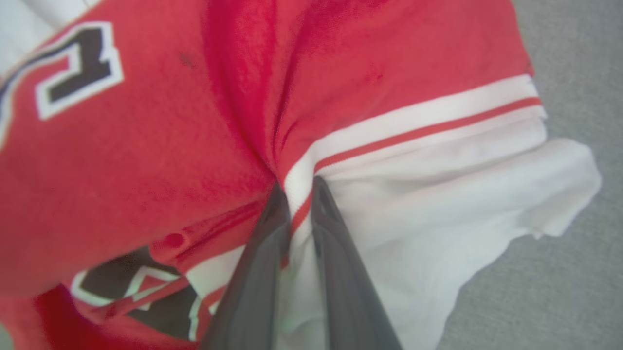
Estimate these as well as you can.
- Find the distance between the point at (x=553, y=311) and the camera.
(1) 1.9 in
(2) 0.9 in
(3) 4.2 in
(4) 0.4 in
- (3)
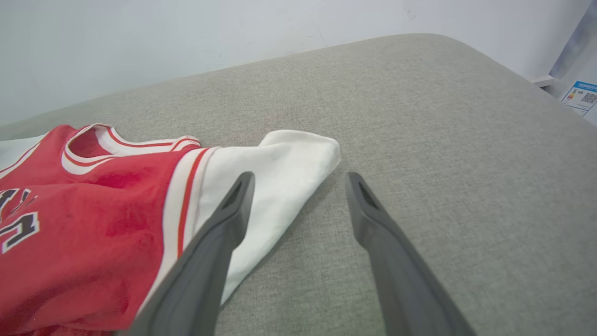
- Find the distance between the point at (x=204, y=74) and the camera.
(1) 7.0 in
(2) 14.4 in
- (2)
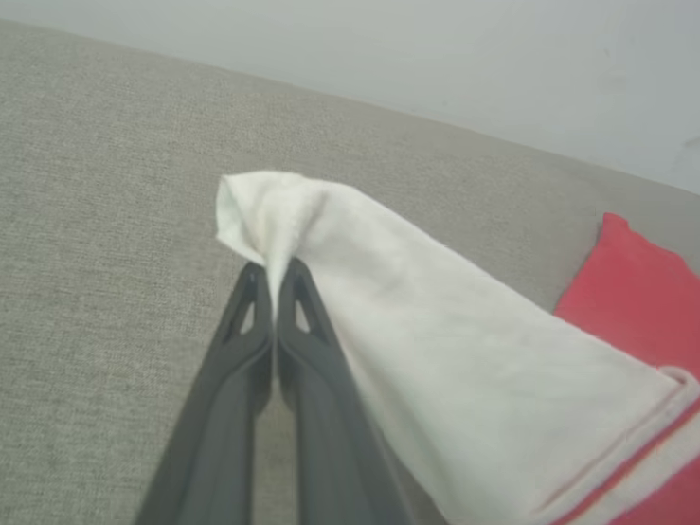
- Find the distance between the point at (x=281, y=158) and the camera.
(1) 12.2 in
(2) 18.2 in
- (1)
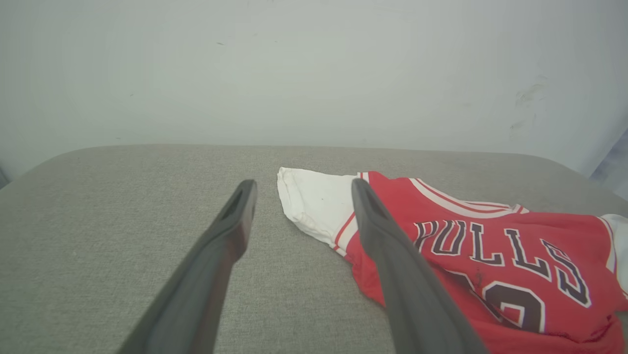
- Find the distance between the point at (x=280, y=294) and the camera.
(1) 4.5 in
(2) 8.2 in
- (2)
